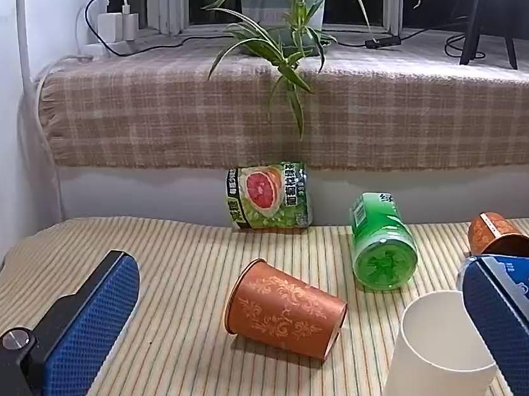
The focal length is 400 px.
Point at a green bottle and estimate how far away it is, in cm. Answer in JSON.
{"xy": [383, 242], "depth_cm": 36.1}
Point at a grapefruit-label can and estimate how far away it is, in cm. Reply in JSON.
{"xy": [265, 196], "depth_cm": 45.9}
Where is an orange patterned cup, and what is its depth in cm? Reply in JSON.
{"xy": [272, 308], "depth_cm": 28.5}
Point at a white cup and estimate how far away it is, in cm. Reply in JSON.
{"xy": [450, 380], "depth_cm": 18.1}
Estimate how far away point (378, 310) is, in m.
0.352
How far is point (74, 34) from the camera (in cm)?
59.1
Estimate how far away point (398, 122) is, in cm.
49.8
